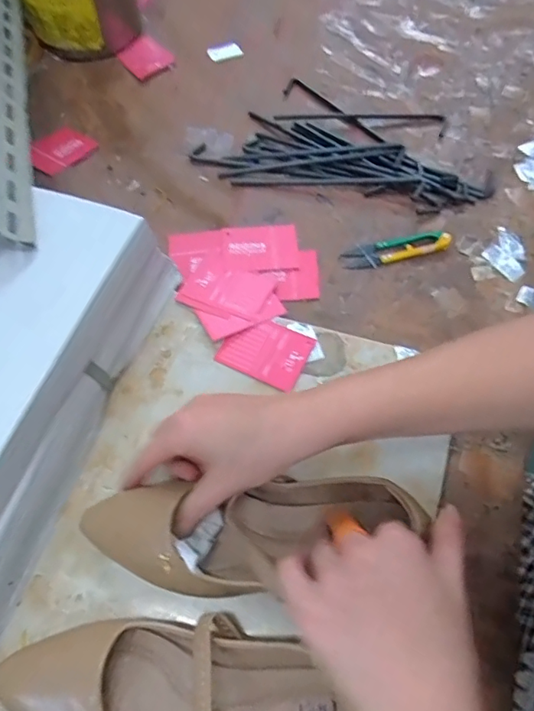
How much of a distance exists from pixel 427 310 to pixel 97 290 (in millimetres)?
285

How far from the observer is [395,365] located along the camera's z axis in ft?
1.074

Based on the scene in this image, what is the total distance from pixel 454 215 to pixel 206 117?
0.307 metres

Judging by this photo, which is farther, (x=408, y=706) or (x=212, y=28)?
(x=212, y=28)

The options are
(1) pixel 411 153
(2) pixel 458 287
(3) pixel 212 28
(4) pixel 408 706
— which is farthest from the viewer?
(3) pixel 212 28

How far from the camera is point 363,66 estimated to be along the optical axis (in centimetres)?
64.7

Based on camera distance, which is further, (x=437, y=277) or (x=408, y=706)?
(x=437, y=277)

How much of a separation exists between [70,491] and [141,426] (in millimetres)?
73

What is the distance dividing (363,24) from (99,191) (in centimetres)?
41.5

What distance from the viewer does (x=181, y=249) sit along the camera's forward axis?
0.525 meters

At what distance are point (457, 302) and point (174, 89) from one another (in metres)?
0.430

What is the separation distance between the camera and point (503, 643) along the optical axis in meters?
0.363

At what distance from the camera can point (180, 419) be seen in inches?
13.95

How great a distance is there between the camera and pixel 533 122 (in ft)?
1.954

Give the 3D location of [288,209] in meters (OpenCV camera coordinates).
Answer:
(0.021, -0.147, 0.534)

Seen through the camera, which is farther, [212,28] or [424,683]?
[212,28]

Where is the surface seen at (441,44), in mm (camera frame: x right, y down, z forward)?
(220, -391, 666)

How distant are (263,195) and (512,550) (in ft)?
1.288

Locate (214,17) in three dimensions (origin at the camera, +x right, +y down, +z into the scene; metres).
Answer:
(-0.069, -0.443, 0.696)

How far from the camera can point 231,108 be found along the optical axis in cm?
62.6

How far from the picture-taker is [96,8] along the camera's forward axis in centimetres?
62.3

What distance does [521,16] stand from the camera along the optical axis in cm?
68.8

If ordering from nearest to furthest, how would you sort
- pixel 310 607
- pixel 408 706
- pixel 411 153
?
pixel 408 706
pixel 310 607
pixel 411 153
